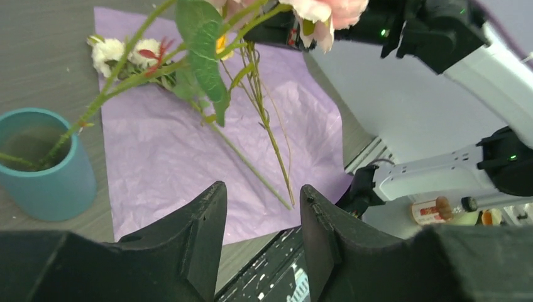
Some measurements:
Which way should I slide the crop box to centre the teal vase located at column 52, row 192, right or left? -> left
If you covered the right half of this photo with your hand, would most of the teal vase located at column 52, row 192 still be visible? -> yes
